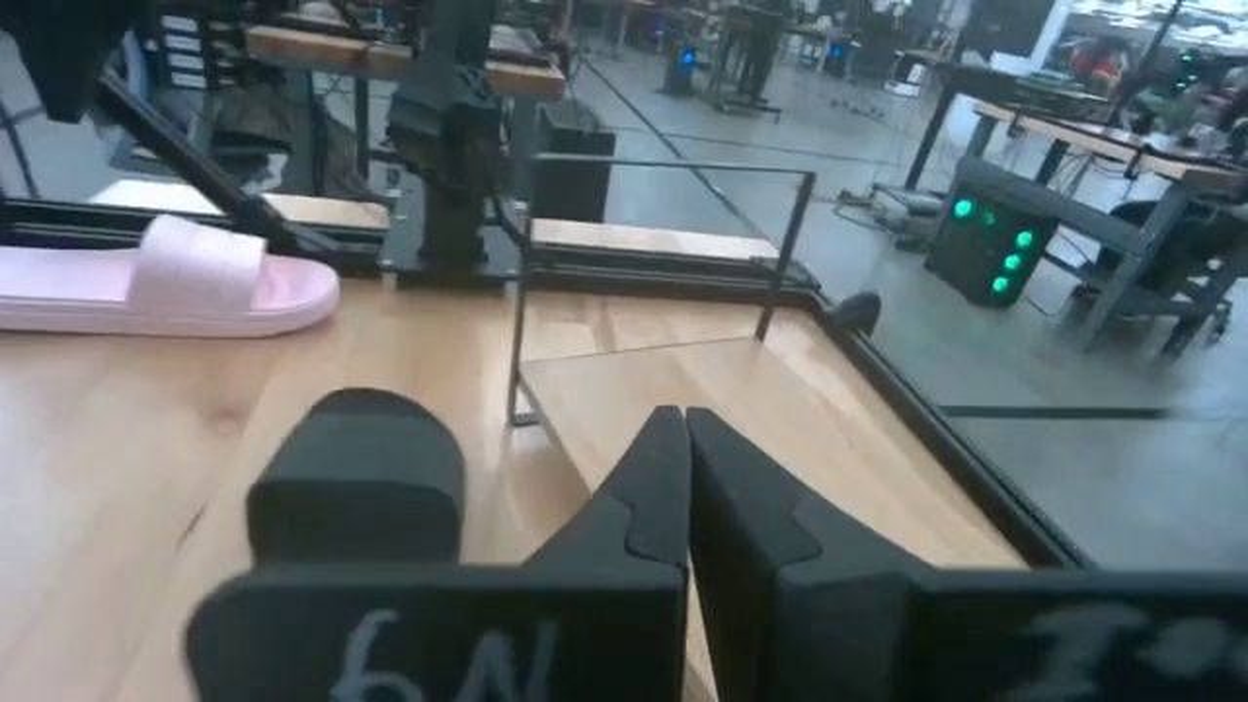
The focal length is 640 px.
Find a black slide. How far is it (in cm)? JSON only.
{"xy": [357, 490], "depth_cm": 27.6}
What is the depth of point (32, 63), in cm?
28.2
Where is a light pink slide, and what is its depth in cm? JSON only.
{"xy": [197, 283], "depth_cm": 43.6}
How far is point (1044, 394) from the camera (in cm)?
232.3
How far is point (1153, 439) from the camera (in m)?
2.182
